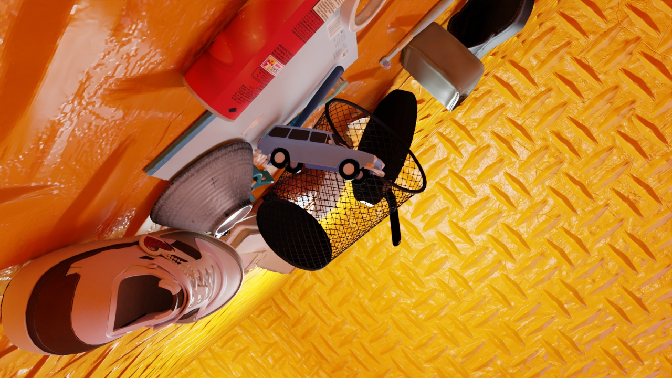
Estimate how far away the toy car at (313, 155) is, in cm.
56.3
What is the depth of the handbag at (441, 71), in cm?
77.6
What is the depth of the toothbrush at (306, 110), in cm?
60.0
